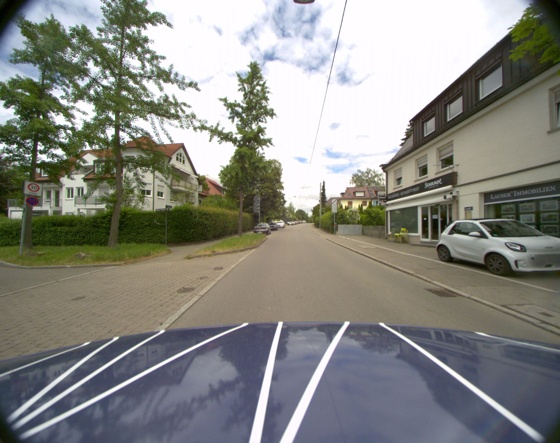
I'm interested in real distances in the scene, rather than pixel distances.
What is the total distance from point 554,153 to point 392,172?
10.1 metres

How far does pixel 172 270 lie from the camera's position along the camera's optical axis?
23.3 feet

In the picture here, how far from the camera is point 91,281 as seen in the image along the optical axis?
19.0ft

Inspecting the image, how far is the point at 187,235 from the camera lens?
45.5 ft

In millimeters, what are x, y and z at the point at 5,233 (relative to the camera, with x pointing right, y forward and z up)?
(-18786, 13419, -691)

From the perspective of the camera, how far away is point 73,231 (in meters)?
13.0

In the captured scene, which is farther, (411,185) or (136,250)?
(411,185)

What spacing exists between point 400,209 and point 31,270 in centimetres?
1986

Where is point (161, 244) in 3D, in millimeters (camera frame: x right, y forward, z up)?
(-8071, 13321, -1386)

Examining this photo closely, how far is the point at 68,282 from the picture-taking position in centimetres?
572

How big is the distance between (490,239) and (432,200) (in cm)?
661

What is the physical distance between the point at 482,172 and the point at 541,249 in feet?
17.4

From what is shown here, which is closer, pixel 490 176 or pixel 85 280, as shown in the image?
pixel 85 280

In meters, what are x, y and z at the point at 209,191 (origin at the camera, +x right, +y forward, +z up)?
(-14.61, 40.23, 6.64)

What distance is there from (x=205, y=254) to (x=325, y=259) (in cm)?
562

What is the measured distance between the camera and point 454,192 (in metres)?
10.1

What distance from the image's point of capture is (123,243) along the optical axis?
12950 mm

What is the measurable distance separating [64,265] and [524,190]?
17.5 metres

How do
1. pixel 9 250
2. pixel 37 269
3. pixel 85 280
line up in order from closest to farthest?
pixel 85 280
pixel 37 269
pixel 9 250

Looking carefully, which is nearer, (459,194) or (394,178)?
(459,194)

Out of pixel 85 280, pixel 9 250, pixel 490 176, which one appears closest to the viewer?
pixel 85 280

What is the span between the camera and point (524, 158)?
7.14 meters

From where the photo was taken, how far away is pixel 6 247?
13.7 metres
